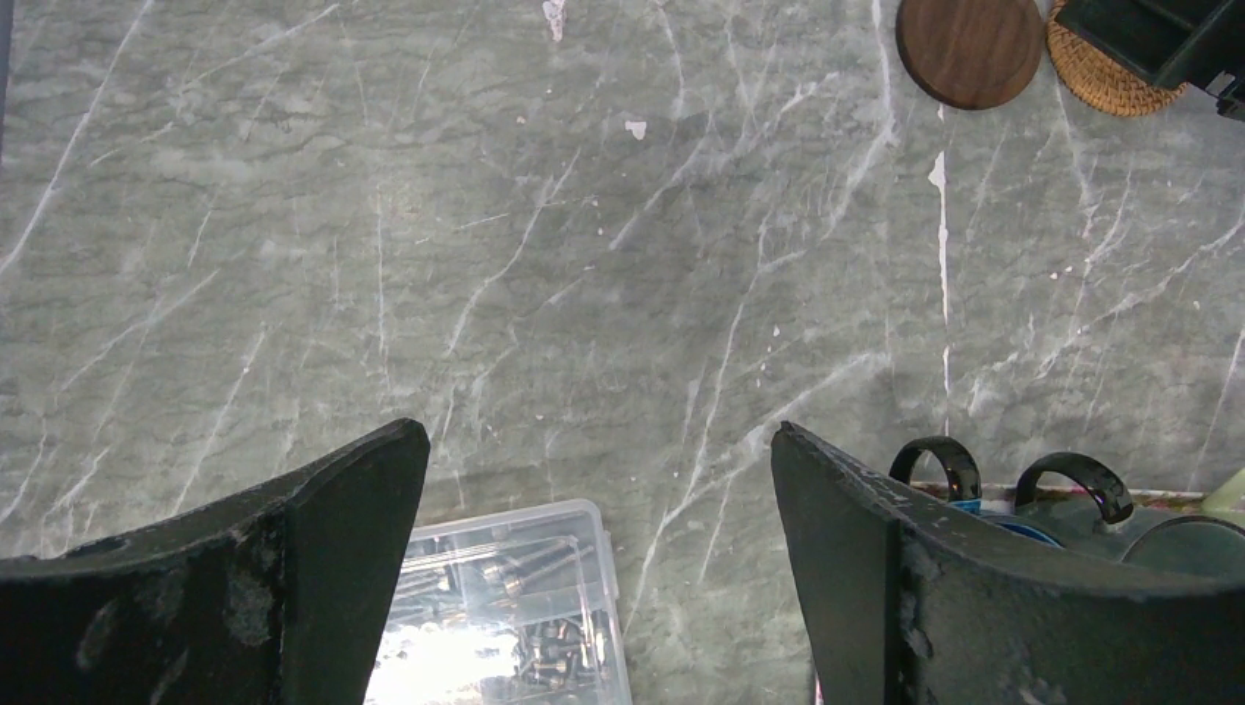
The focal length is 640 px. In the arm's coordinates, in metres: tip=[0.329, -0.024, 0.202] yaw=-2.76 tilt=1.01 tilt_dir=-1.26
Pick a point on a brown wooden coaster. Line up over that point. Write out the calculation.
Brown wooden coaster: at (971, 40)
Spot straight below the gripper: (569, 429)
Error right in the image ~ 0.230 m
Error up in the image ~ 0.231 m
Image right, in the arm's axes = (cos(yaw), sin(yaw)) = (cos(-2.76), sin(-2.76)) = (-0.928, -0.372)
Image up, in the arm's axes = (-sin(yaw), cos(yaw)) = (0.372, -0.928)
Move = error right * image right + error up * image up = 0.230 * (-0.928, -0.372) + 0.231 * (0.372, -0.928) = (-0.128, -0.300) m
Target = tip + move = (0.329, -0.024) + (-0.128, -0.300) = (0.201, -0.324) m
Distance to move = sqrt((-0.128)**2 + (-0.300)**2) = 0.326 m
Already lined up (within 0.02 m)? 0.326 >= 0.02, so no
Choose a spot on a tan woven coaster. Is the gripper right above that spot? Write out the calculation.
Tan woven coaster: at (1100, 81)
Spot straight below the gripper: (569, 429)
Error right in the image ~ 0.312 m
Error up in the image ~ 0.212 m
Image right, in the arm's axes = (cos(yaw), sin(yaw)) = (cos(-2.76), sin(-2.76)) = (-0.928, -0.372)
Image up, in the arm's axes = (-sin(yaw), cos(yaw)) = (0.372, -0.928)
Move = error right * image right + error up * image up = 0.312 * (-0.928, -0.372) + 0.212 * (0.372, -0.928) = (-0.211, -0.313) m
Target = tip + move = (0.329, -0.024) + (-0.211, -0.313) = (0.118, -0.337) m
Distance to move = sqrt((-0.211)**2 + (-0.313)**2) = 0.377 m
Lined up (within 0.02 m)? 0.377 >= 0.02, so no
